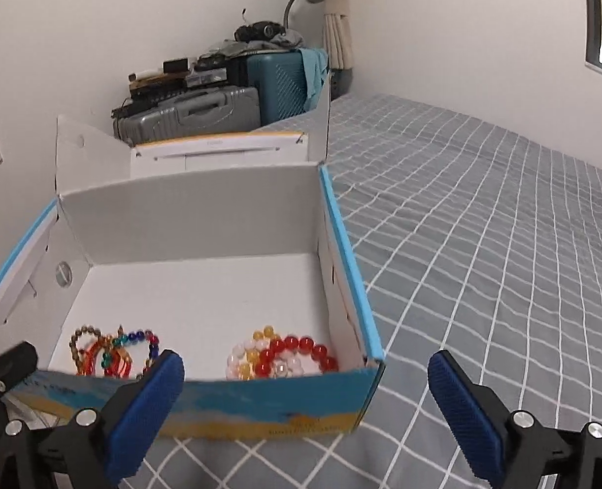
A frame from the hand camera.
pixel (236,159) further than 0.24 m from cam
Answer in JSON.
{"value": true}
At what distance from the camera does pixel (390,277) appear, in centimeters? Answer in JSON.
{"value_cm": 34.2}
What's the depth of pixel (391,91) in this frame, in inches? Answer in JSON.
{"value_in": 44.6}
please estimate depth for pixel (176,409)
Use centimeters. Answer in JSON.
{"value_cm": 15.1}
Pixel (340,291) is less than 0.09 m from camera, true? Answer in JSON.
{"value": false}
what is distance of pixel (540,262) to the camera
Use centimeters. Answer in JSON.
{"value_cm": 37.3}
